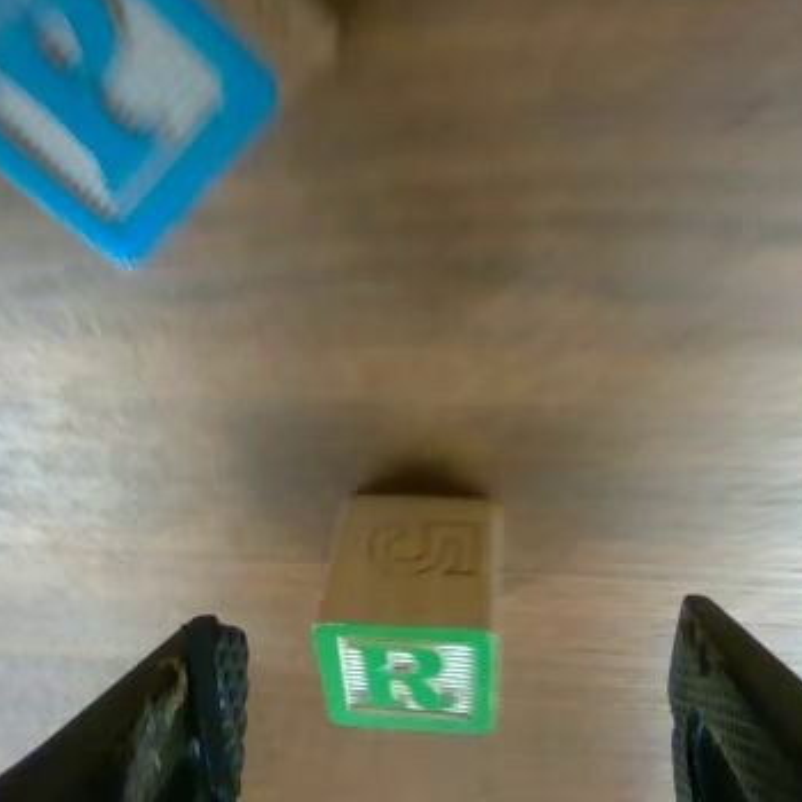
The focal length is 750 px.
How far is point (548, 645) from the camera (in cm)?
15.8
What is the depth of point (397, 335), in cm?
11.6
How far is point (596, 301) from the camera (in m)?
0.11
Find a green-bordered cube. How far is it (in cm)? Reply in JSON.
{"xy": [402, 631], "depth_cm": 11.1}
